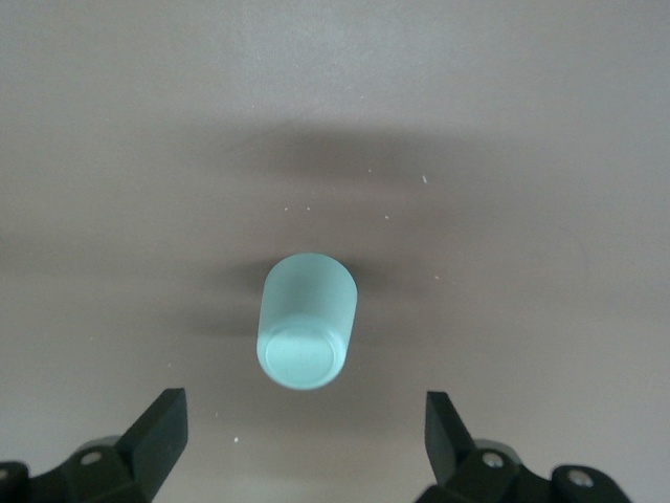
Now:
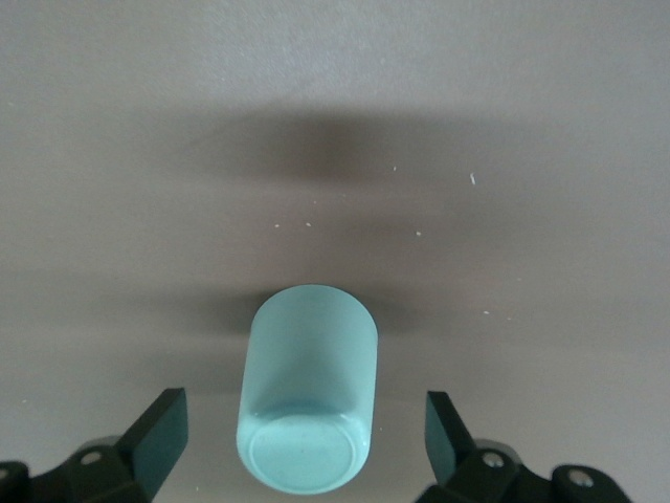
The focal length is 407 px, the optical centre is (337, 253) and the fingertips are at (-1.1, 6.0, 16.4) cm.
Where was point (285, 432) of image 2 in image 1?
[290, 339]
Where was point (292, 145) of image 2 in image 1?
[300, 152]
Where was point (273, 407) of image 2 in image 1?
[282, 325]
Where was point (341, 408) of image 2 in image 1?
[328, 326]
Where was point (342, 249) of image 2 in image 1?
[333, 228]
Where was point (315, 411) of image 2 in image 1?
[310, 327]
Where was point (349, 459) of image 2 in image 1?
[331, 361]
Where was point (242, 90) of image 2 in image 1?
[265, 114]
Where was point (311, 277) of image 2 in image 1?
[310, 247]
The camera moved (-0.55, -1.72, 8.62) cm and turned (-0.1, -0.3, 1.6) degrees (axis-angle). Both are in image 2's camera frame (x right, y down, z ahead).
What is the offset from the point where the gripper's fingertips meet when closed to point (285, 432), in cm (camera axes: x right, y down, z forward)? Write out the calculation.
Match in image 1: (290, 339)
Lens distortion: small
Without the rotation = (290, 339) rotated by (0.1, 0.3, -1.6) degrees = (295, 339)
Shift in y = 339 - 432 = -93 px
Pixels from centre = 339 - 253 = 86 px
Depth = (focal length * move down - pixels from centre * move ahead) / shift = (407 * (-1.72) - 86 * 8.62) / (-93) = (-700.04 - 741.32) / (-93) = -1441.36 / (-93) = 15.5 cm
Right of the camera = (x - centre x) * depth / focal length = (285 - 337) * 15.5 / 407 = -2.0 cm
Down from the camera = (y - centre y) * depth / focal length = (432 - 253) * 15.5 / 407 = 6.8 cm
From the fingertips = (right, down, depth) - fingertips = (-2.0, 6.8, 15.5) - (-1.1, 6.0, 16.4) = (-0.9, 0.8, -0.9) cm
Would closing now pinch that exact spot? yes
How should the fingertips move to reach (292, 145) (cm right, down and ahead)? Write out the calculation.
Match in image 1: (300, 152)
Lens distortion: small
Without the rotation = (300, 152) rotated by (0.1, 0.3, -1.6) degrees = (299, 152)
Shift in x = 299 - 292 = 7 px, too small to triangulate
Depth: about 19.9 cm
Right of the camera = (x - centre x) * depth / focal length = (292 - 337) * 19.9 / 407 = -2.2 cm
Down from the camera = (y - centre y) * depth / focal length = (145 - 253) * 19.9 / 407 = -5.3 cm
From the fingertips = (right, down, depth) - fingertips = (-2.2, -5.3, 19.9) - (-1.1, 6.0, 16.4) = (-1.1, -11.3, 3.5) cm
Would closing now pinch that exact spot? no
